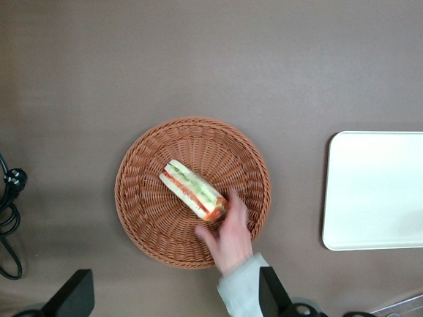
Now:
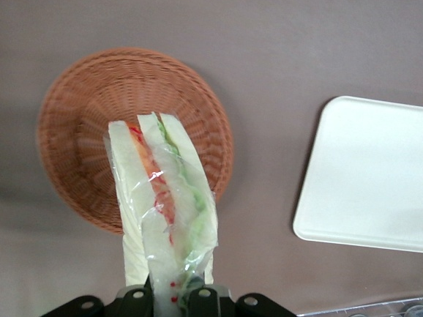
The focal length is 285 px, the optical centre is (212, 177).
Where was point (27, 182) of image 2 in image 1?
[97, 235]
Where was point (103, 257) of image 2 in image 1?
[164, 294]
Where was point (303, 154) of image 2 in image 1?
[320, 180]
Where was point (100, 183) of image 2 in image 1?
[160, 227]
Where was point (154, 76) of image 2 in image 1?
[200, 135]
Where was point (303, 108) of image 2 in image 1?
[314, 144]
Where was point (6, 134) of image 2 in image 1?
[81, 196]
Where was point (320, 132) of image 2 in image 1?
[330, 160]
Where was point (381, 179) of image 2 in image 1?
[384, 190]
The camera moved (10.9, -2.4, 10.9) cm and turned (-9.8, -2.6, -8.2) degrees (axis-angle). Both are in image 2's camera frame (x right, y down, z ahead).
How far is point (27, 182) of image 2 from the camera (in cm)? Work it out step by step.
Same point in image 1: (97, 235)
Lens distortion: small
With the camera's turn undone = (97, 235) rotated by (9.8, 2.6, 8.2) degrees = (110, 170)
Disparity in x = 110 - 27 = 83 px
Pixels from centre = 110 - 212 = -102 px
Depth = (focal length * move right - pixels from centre * move ahead) / disparity = (285 * 10.9 - (-102) * 10.9) / 83 = (3106.5 - (-1111.8)) / 83 = 4218.3 / 83 = 50.8 cm
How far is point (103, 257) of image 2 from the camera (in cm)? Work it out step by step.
Same point in image 1: (164, 294)
Lens distortion: small
With the camera's turn undone = (164, 294) rotated by (9.8, 2.6, 8.2) degrees = (167, 233)
Disparity in x = 167 - 103 = 64 px
Pixels from centre = 167 - 212 = -45 px
Depth = (focal length * move right - pixels from centre * move ahead) / disparity = (285 * 10.9 - (-45) * 10.9) / 64 = (3106.5 - (-490.5)) / 64 = 3597 / 64 = 56.2 cm
